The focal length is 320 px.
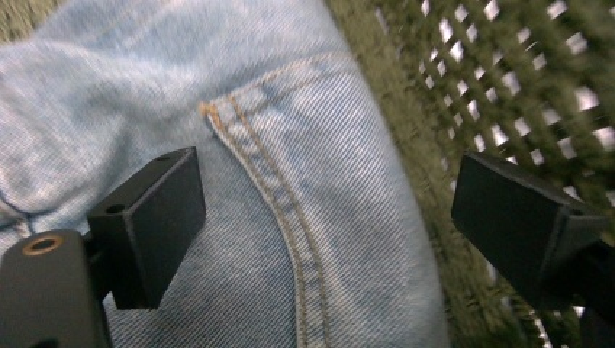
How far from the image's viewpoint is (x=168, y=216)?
7.3 cm

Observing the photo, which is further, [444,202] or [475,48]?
[444,202]

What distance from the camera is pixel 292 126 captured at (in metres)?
0.092

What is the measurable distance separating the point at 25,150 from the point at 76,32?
0.047 m

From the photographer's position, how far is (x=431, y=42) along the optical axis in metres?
0.129

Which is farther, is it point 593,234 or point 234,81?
point 234,81

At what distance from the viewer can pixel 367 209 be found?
0.297ft

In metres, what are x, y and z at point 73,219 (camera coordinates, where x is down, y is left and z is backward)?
(0.013, 0.066, -0.088)

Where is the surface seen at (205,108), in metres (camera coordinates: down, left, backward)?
(-0.020, 0.030, -0.093)

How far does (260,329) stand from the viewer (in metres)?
0.091

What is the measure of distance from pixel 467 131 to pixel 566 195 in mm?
63

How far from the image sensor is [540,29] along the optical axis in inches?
3.18

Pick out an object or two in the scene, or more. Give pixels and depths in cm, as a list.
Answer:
- woven basket wall (508, 71): 9.6 cm

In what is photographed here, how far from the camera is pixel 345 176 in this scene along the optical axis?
91mm

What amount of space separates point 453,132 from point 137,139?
4.87 inches

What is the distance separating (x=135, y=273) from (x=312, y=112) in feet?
0.196

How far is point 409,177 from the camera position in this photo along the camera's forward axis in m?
0.145

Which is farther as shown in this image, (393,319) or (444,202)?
(444,202)
